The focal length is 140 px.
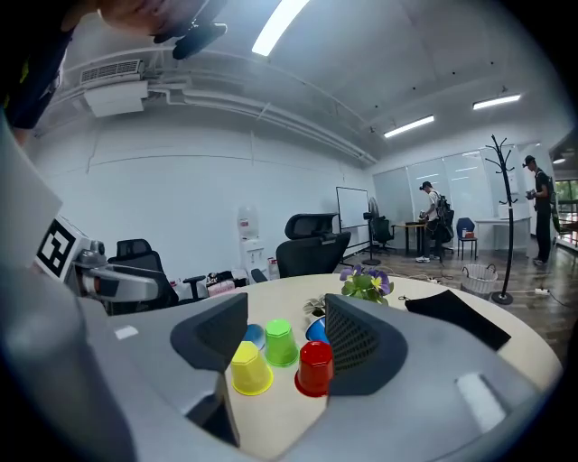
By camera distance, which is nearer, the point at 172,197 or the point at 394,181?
the point at 172,197

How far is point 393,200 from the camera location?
3.500m

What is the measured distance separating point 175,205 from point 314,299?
196.0 centimetres

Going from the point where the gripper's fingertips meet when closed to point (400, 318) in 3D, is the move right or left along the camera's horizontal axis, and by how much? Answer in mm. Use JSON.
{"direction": "right", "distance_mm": 57}

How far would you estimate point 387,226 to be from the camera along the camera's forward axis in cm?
341.9

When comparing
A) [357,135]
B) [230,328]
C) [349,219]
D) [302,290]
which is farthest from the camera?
[357,135]

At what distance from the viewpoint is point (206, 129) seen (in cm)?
167.6

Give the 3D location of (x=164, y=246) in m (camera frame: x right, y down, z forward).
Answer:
(-1.545, 0.234, 1.350)

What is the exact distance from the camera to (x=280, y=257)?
0.670 m

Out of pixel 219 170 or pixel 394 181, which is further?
pixel 394 181

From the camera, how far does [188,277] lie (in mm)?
1472

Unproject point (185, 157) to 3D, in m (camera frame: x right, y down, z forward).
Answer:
(-1.452, -1.003, 1.526)

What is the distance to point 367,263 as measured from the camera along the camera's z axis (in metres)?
2.633

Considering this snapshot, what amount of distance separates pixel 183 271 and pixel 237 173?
1574 mm

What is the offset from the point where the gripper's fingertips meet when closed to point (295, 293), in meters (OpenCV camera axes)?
(0.036, 0.200, 0.387)

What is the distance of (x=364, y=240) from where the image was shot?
3587 mm

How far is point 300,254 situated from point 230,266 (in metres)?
1.462

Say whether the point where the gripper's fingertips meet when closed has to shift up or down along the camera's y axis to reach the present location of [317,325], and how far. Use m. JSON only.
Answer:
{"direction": "down", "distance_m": 0.136}

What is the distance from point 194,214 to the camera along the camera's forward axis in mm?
1590

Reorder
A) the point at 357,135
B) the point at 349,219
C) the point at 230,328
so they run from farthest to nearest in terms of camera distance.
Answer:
the point at 357,135, the point at 349,219, the point at 230,328

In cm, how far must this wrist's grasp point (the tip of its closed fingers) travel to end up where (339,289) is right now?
46.2

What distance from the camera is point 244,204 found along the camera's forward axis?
1.842m

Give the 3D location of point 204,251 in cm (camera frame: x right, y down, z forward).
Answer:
(-110.7, 30.8, 162.4)

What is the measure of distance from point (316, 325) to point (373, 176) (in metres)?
5.063

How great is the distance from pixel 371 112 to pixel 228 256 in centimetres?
468.1

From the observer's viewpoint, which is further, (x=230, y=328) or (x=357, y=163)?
(x=357, y=163)

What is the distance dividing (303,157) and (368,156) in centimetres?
220.2
